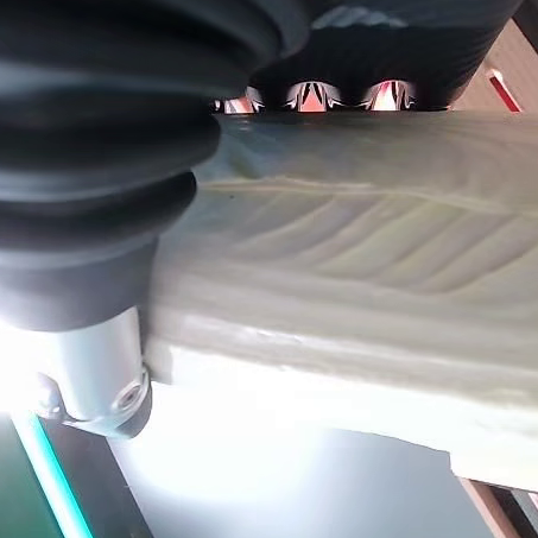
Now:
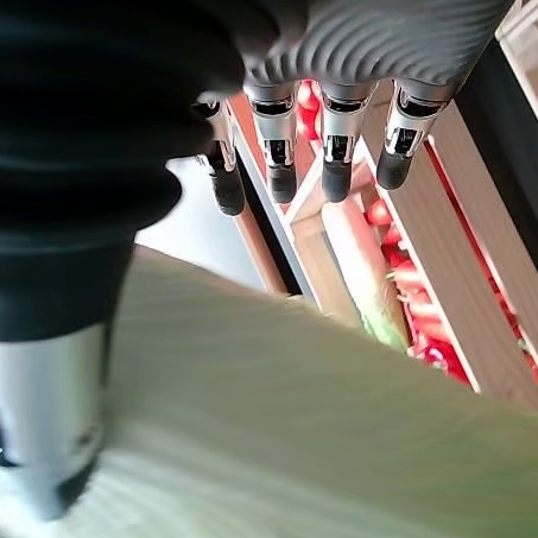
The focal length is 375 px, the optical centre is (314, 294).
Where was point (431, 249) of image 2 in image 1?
hidden
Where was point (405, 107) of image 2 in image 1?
on the gripper
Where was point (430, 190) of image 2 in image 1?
hidden
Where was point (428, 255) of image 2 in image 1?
hidden
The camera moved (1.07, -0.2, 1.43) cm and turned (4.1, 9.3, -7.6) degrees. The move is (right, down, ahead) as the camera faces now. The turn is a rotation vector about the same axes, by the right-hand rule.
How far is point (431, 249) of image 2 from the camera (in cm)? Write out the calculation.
Same point in image 1: hidden, so can't triangulate
Depth ≈ 40.9 cm
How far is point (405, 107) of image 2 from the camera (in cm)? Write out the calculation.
Same point in image 1: it moves with the camera, so can't triangulate
Depth ≈ 13.2 cm
